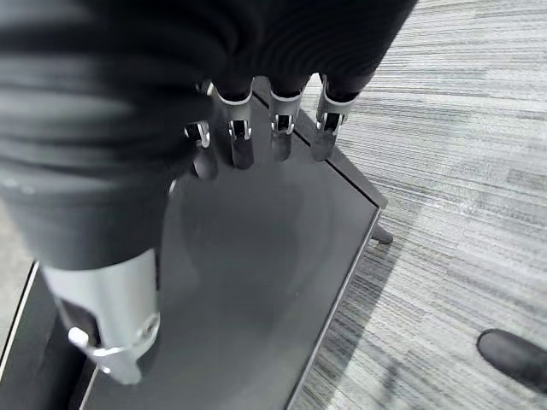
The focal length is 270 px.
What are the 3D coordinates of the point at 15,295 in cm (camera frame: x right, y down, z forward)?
(-12.7, 4.1, 14.0)

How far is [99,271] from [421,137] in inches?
30.22

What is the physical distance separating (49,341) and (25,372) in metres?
0.020

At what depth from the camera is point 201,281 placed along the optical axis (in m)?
0.221

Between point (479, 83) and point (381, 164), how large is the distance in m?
0.263

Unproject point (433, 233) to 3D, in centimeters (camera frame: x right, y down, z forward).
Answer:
(38.4, 3.8, 59.9)

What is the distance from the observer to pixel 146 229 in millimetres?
71

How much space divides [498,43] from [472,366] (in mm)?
693

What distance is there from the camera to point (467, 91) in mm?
622

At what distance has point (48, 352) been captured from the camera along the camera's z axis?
0.157 metres

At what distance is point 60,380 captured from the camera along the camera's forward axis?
16.9 cm

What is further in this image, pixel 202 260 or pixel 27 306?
pixel 202 260

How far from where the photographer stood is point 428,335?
557mm

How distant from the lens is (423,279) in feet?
1.930

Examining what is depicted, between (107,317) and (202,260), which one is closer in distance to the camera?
(107,317)

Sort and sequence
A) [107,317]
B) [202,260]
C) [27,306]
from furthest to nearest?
1. [202,260]
2. [27,306]
3. [107,317]

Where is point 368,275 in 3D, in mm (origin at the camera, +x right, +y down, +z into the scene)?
(266, 145, 662)

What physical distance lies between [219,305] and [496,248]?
573 millimetres

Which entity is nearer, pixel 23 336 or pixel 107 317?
pixel 107 317

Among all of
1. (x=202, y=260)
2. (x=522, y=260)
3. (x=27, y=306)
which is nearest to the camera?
(x=27, y=306)

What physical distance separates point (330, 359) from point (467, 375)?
0.275 metres

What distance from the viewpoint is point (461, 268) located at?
55.3 cm

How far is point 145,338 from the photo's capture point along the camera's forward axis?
84mm
